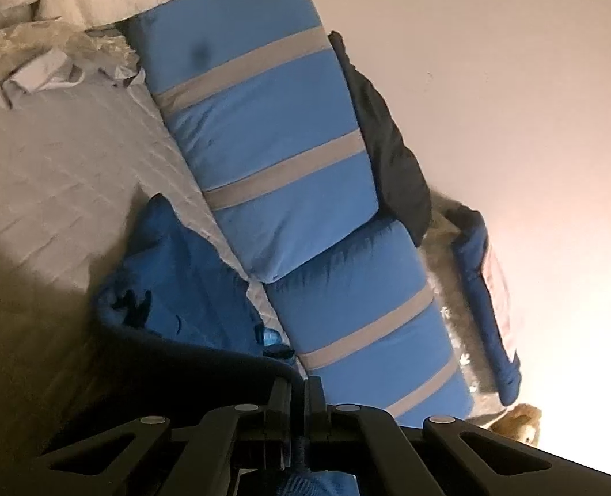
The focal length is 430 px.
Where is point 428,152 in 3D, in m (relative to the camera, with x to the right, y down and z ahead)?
(0.335, -0.265, 1.116)

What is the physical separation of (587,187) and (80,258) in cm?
133.0

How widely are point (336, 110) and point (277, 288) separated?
1.212 feet

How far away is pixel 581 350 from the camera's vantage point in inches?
50.55

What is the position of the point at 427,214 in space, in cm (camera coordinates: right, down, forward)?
(27.9, -8.0, 95.3)

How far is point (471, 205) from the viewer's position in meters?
1.156

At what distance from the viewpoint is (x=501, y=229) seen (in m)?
1.174

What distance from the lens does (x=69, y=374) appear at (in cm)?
32.3

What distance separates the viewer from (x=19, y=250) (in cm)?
31.5

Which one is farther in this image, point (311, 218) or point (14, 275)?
point (311, 218)

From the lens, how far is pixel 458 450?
77 millimetres

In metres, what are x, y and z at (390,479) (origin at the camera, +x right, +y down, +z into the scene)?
(0.016, 0.041, 0.068)

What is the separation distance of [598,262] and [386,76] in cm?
90.8

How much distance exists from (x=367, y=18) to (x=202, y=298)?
868mm

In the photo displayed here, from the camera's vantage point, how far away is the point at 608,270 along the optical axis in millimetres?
1182

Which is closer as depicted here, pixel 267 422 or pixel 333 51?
pixel 267 422

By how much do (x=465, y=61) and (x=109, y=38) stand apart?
88.6 centimetres

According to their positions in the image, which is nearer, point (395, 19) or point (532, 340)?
point (395, 19)

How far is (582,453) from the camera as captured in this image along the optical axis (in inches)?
56.54

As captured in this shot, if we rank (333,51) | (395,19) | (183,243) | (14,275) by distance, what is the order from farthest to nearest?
(395,19) → (333,51) → (183,243) → (14,275)

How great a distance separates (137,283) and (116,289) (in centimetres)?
2.4

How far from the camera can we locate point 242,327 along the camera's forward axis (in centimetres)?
65.6

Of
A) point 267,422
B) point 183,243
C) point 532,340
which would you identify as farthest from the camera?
point 532,340
